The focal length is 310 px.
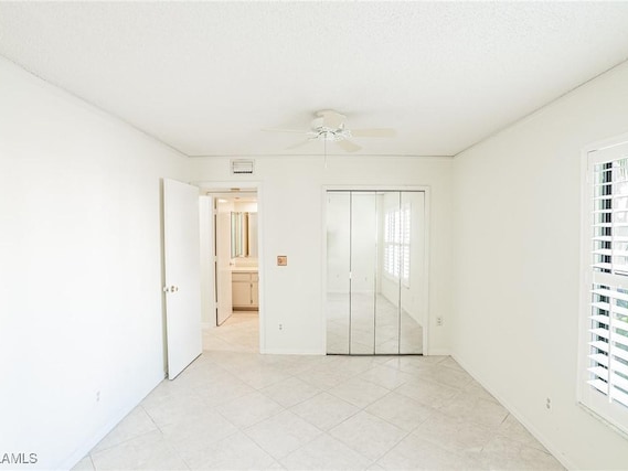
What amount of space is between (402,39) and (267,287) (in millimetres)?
3137

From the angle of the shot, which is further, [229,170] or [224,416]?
[229,170]

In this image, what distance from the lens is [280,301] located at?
3.97 meters

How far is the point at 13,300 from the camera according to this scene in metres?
1.68

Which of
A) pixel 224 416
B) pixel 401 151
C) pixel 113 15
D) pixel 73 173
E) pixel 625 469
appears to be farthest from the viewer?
pixel 401 151

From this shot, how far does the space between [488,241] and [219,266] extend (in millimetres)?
3884

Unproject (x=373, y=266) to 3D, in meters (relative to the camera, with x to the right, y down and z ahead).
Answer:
(0.77, 0.40, 3.94)

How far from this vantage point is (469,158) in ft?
11.4

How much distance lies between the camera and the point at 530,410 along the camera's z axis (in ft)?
8.04

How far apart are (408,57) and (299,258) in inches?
107

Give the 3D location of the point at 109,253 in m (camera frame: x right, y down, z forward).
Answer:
(-1.65, 0.14, 2.47)

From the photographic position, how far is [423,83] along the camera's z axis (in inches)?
76.1

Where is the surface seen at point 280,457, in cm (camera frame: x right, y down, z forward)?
(-23, 157, 215)

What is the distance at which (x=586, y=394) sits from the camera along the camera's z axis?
1.92 m

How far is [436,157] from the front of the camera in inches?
153

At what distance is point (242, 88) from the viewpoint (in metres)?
2.01

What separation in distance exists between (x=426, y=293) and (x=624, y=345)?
7.27 feet

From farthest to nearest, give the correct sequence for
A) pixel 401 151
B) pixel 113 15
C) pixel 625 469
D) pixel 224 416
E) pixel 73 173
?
pixel 401 151 > pixel 224 416 > pixel 73 173 > pixel 625 469 > pixel 113 15

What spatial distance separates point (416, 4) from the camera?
4.08ft

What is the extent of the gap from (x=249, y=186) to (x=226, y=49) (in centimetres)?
246

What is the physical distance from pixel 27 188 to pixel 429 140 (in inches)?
130

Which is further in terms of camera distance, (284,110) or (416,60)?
(284,110)
